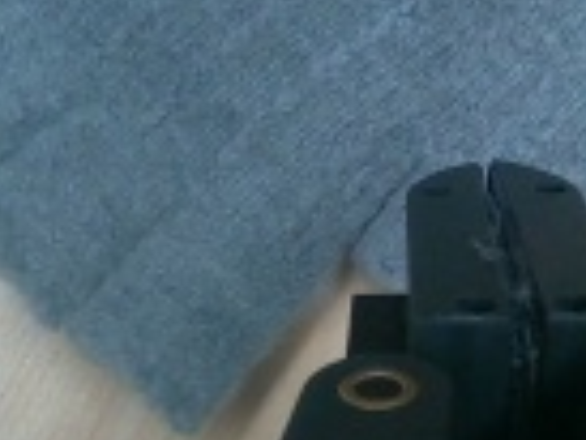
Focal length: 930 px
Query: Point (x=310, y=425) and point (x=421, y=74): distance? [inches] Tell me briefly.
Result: Just about 3.4 inches.
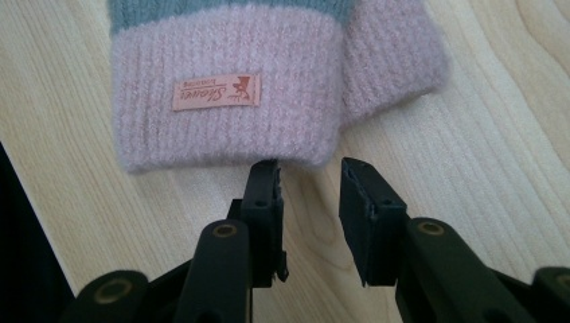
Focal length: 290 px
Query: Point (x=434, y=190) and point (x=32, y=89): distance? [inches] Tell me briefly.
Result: Just about 7.1 inches.
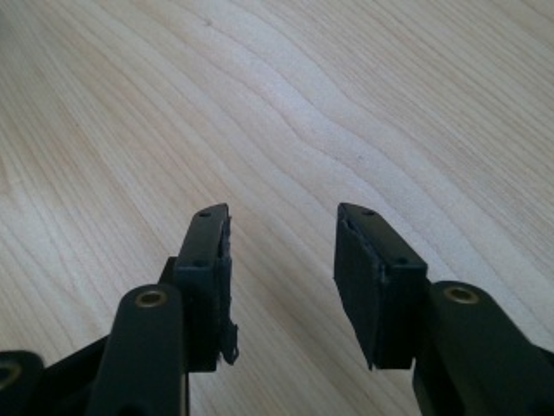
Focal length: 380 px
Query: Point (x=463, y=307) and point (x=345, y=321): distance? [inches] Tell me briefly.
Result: Just about 2.9 inches.
